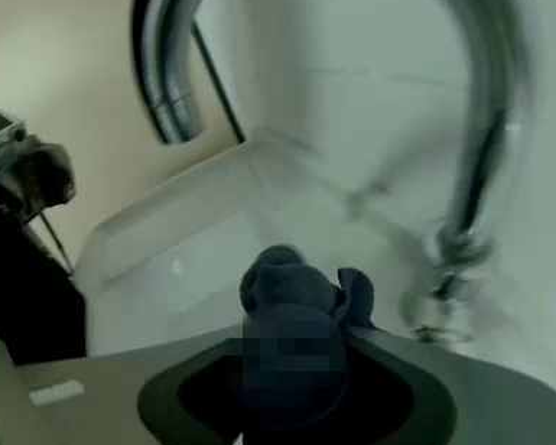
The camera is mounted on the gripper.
From where the picture was taken, the spot at pixel (x=474, y=246) is about 9.0 cm away.
The depth of the spot at pixel (x=459, y=62) is 9.4 cm.
Along the camera's viewing axis, the spot at pixel (x=337, y=166) is 32.1 cm out.
The camera sees the spot at pixel (x=407, y=159) at a depth of 18.8 cm.
Of the spot at pixel (x=269, y=55) and the spot at pixel (x=381, y=291), the camera is closer to the spot at pixel (x=381, y=291).
The camera is separated from the spot at pixel (x=127, y=130) by 66.8 cm.
Straight-line distance, the spot at pixel (x=127, y=130) to the spot at pixel (x=337, y=166): 75.0 cm.
The 3D distance between the spot at pixel (x=269, y=55) and the spot at pixel (x=381, y=291) comes to 38.7 cm.
